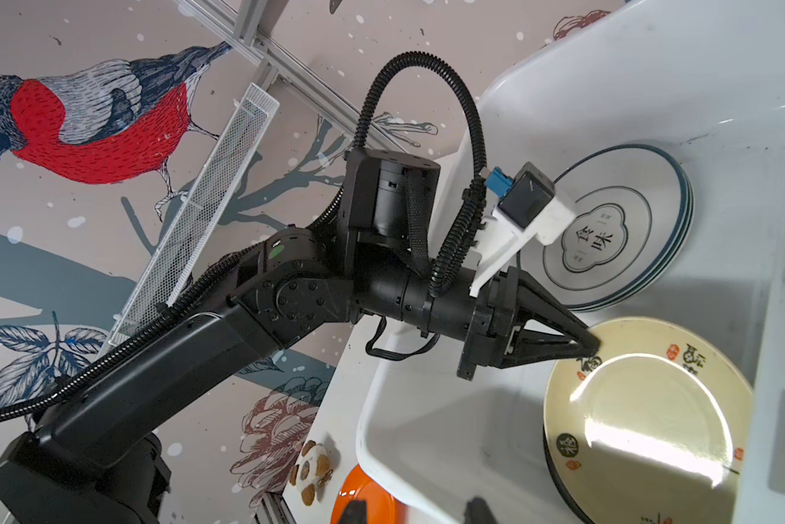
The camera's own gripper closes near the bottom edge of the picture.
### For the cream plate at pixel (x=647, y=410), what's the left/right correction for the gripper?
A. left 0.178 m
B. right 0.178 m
B

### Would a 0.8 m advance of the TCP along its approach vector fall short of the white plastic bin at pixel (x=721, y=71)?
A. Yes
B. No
B

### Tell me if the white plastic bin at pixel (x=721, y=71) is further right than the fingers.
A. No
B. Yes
B

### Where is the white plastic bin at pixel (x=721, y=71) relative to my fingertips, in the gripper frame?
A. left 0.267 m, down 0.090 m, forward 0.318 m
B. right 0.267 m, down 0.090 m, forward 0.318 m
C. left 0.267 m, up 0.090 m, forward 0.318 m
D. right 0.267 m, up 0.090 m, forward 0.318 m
D

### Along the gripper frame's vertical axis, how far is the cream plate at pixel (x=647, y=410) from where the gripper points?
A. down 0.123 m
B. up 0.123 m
A

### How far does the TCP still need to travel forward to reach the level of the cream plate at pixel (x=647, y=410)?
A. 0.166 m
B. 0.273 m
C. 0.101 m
A

